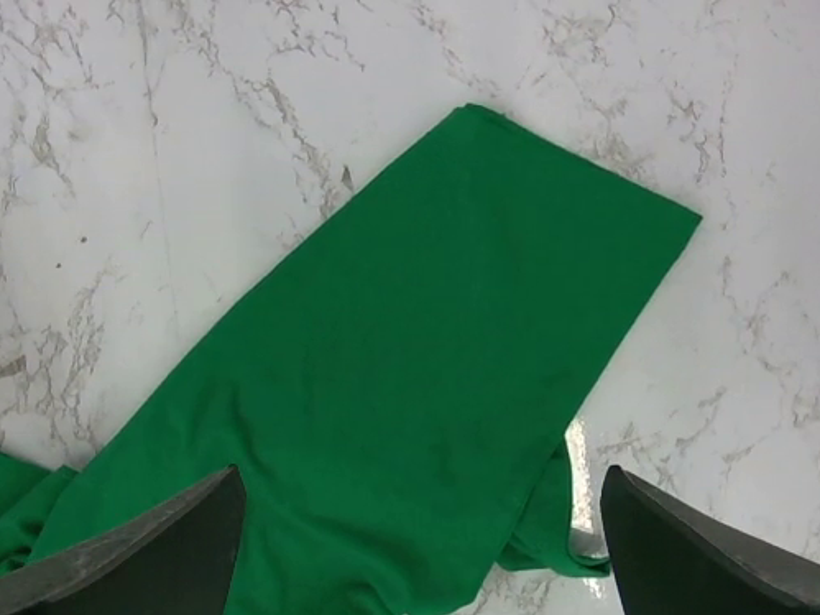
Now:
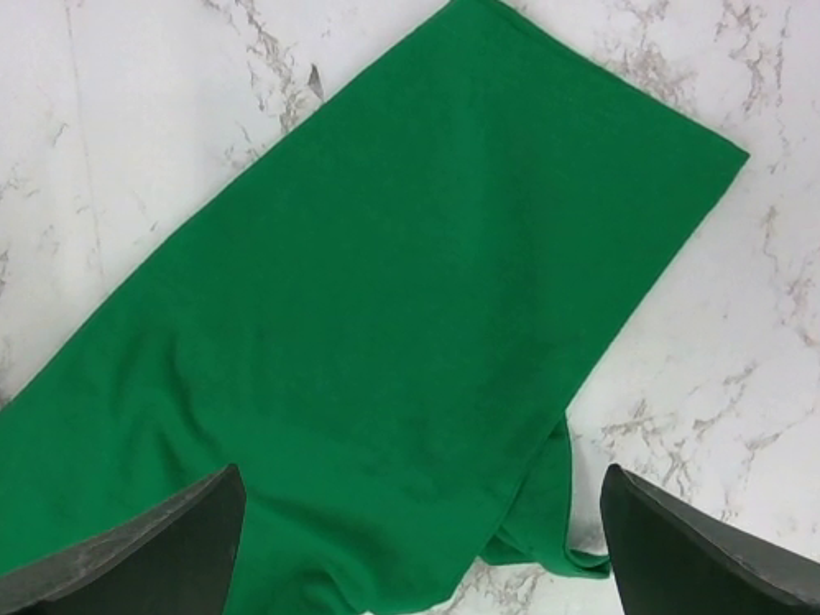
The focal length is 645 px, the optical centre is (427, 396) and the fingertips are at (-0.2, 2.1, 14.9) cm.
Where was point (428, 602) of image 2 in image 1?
[454, 605]
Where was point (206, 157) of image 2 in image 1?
[261, 241]
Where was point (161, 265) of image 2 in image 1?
[227, 329]
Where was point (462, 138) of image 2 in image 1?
[466, 216]
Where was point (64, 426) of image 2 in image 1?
[149, 464]
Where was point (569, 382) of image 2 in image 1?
[565, 410]
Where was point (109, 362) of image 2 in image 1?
[185, 409]
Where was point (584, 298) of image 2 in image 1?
[574, 339]
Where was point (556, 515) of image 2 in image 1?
[560, 523]
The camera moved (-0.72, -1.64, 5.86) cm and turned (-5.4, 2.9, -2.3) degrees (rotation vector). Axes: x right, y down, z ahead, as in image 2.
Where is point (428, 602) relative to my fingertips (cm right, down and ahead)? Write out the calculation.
Same point in image 1: (454, 605)
Lens distortion: small
Without the rotation = (454, 605) rotated by (5.4, -2.9, 2.3) degrees = (414, 540)
Parallax in y = 540 - 602 = -62 px
Pixels from centre = 540 - 396 = 144 px
Depth = (focal length * move down - pixels from centre * move ahead) / parallax = (645 * (-1.64) - 144 * 5.86) / (-62) = (-1057.8 - 843.84) / (-62) = -1901.64 / (-62) = 30.7 cm
Right of the camera = (x - centre x) * depth / focal length = (428 - 427) * 30.7 / 645 = 0.0 cm
Down from the camera = (y - centre y) * depth / focal length = (602 - 396) * 30.7 / 645 = 9.8 cm
Offset = (right, down, depth) - fingertips = (0.0, 9.8, 30.7) - (-0.2, 2.1, 14.9) = (0.2, 7.7, 15.8) cm
Would the fingertips close on that exact spot? no
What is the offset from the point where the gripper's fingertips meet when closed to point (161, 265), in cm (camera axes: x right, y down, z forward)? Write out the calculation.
Same point in image 1: (227, 329)
Lens distortion: small
Without the rotation = (227, 329) rotated by (5.4, -2.9, 2.3) degrees = (191, 256)
Parallax in x = 191 - 161 = 30 px
Pixels from centre = 191 - 427 = -236 px
Depth = (focal length * move right - pixels from centre * move ahead) / parallax = (645 * (-0.72) - (-236) * 5.86) / 30 = (-464.4 - (-1382.96)) / 30 = 918.56 / 30 = 30.6 cm
Right of the camera = (x - centre x) * depth / focal length = (161 - 427) * 30.6 / 645 = -12.6 cm
Down from the camera = (y - centre y) * depth / focal length = (265 - 396) * 30.6 / 645 = -6.2 cm
Offset = (right, down, depth) - fingertips = (-12.6, -6.2, 30.6) - (-0.2, 2.1, 14.9) = (-12.4, -8.3, 15.7) cm
Would the fingertips close on that exact spot? no
